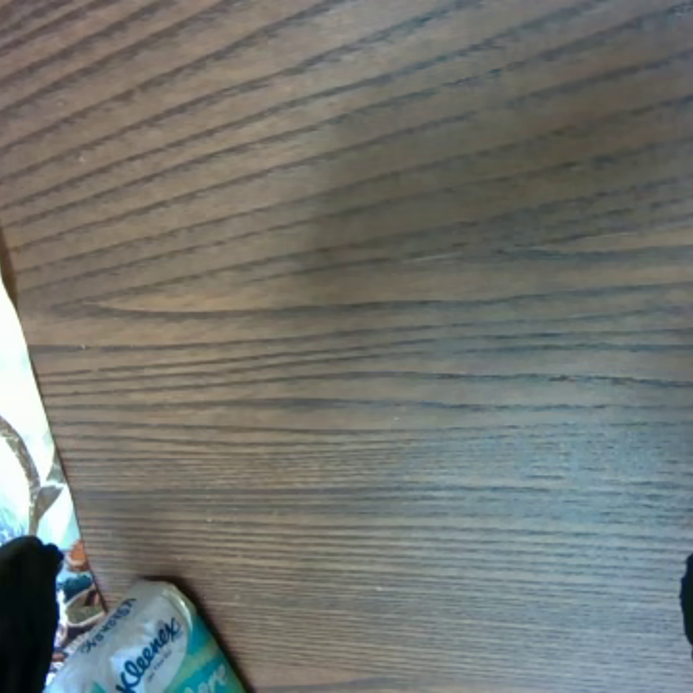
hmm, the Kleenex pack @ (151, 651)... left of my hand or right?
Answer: Left
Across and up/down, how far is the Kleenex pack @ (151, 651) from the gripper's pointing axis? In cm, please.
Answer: Left by 8.4 cm, down by 12.2 cm
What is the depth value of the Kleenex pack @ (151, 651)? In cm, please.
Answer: Roughly 22.2 cm
